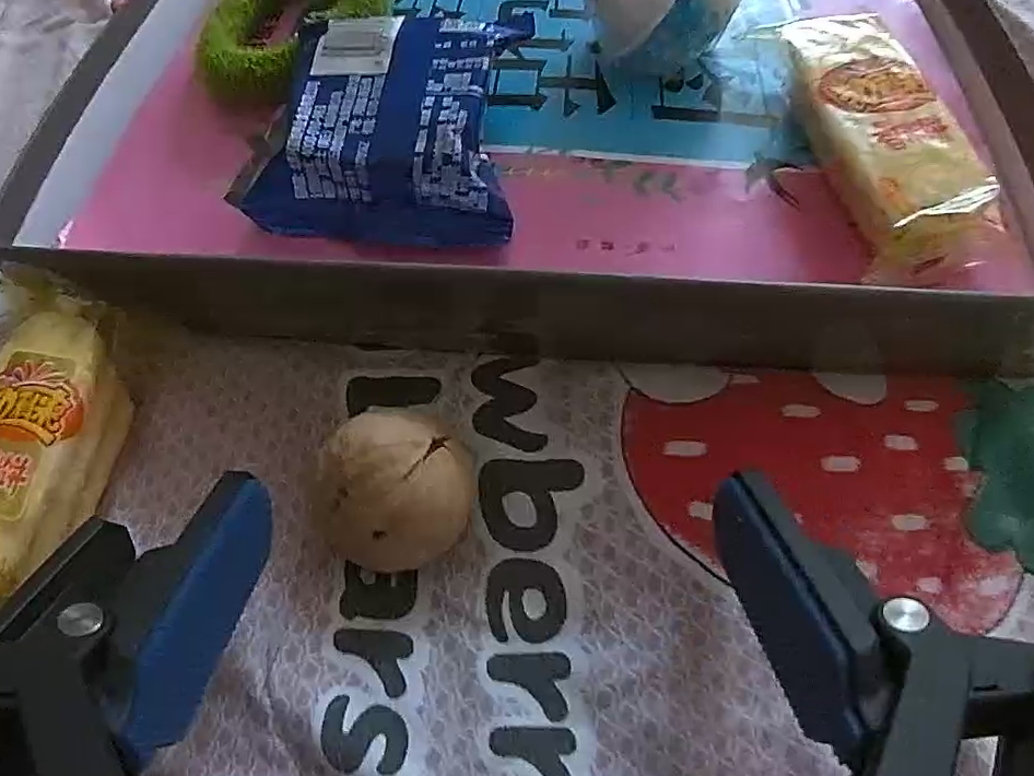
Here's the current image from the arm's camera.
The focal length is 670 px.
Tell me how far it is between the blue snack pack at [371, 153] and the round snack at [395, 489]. 3 in
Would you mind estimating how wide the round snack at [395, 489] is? 1 in
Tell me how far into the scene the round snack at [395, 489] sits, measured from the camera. 5 in
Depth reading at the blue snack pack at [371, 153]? 6 in
